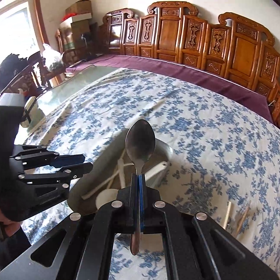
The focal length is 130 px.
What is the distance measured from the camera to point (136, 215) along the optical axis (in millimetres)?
75

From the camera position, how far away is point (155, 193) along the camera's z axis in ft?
0.307

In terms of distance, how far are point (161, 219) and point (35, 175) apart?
0.133 meters

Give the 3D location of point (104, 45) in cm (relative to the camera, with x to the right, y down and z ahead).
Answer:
(-47.4, -128.6, 141.2)

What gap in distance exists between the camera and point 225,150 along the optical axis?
30.1cm

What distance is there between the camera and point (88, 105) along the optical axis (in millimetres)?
468

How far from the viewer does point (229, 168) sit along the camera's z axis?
26.8 cm

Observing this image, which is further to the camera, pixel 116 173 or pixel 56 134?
pixel 56 134

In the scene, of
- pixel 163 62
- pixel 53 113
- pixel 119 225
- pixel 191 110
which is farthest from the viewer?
pixel 163 62

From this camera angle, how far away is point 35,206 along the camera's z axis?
0.259ft

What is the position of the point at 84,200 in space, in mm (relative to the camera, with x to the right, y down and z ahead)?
(-118, 128, 242)

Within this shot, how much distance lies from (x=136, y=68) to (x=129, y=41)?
60.3 centimetres

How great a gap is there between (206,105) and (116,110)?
32.0 centimetres

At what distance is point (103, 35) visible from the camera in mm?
1325

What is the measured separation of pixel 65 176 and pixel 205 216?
14.4 centimetres

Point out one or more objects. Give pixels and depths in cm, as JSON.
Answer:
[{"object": "metal spoon", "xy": [140, 143], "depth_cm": 12.7}, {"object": "tray", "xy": [165, 151], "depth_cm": 27.1}]

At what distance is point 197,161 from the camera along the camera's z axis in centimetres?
28.8
